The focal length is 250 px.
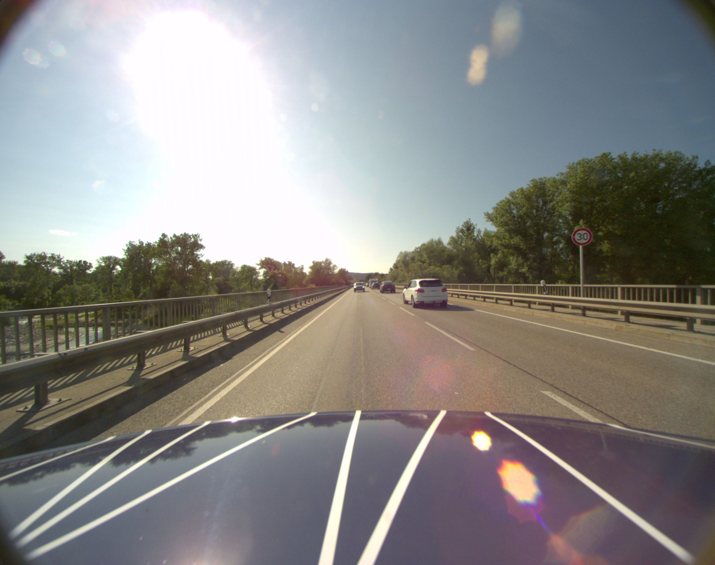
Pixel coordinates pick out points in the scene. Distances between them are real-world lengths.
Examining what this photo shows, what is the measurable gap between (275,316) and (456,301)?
12.3m

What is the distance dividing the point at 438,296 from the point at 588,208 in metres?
60.0

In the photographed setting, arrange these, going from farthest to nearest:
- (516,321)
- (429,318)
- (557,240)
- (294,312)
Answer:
(557,240) > (294,312) > (429,318) > (516,321)

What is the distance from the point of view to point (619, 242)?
1917 inches

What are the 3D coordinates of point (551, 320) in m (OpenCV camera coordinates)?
(6.89, 1.28, 8.97)

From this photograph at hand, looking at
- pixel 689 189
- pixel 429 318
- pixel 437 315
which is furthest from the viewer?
pixel 689 189

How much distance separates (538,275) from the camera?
6655 centimetres

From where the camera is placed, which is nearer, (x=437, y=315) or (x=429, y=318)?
(x=429, y=318)

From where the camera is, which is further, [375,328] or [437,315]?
[437,315]

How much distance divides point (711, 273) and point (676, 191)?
19.9m

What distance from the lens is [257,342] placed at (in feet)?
24.5

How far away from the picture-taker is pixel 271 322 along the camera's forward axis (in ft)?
32.9

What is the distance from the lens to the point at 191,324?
730cm

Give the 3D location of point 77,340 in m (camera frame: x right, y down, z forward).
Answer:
(-4.83, 0.95, 4.31)

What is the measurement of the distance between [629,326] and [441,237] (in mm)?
62498

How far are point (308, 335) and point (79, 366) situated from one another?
18.2ft

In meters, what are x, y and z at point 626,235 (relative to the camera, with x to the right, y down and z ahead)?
(52.33, -9.83, 49.21)

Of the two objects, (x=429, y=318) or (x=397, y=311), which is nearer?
(x=429, y=318)

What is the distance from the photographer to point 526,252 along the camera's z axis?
7358cm

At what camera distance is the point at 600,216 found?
5338 centimetres

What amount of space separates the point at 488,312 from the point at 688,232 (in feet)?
218

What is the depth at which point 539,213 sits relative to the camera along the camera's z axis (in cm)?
6449

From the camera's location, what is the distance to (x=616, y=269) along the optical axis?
50818mm
